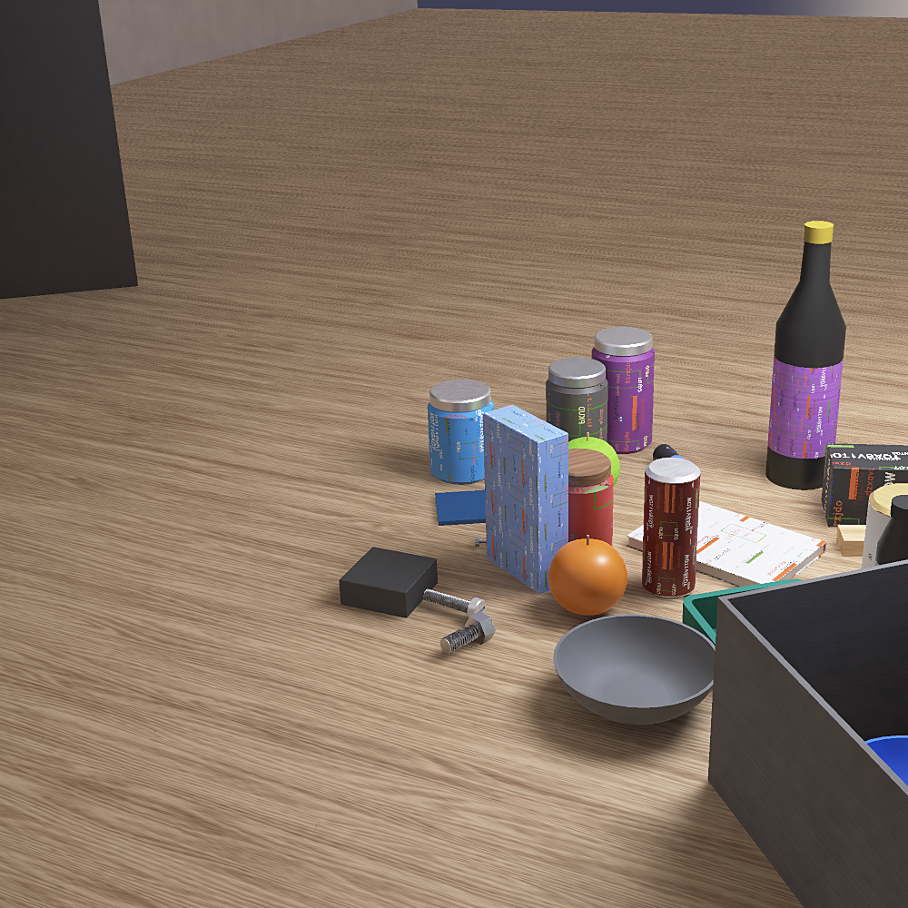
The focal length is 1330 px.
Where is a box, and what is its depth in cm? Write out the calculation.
Position in the image: (388, 582)
Edges: (345, 574), (426, 589)
Apparent span = √((426 − 345)² + (589 − 574)²) = 82 px
True span ≈ 8.2 cm
Depth = focal length × true span / apparent span = 1330 × 8.2 / 82 = 133.0 cm
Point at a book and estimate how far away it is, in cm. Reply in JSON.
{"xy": [745, 548], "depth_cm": 137.7}
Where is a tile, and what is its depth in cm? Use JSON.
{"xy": [460, 508], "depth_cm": 150.2}
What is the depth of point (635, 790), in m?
1.055
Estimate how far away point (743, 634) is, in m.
0.960
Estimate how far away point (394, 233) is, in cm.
259.2
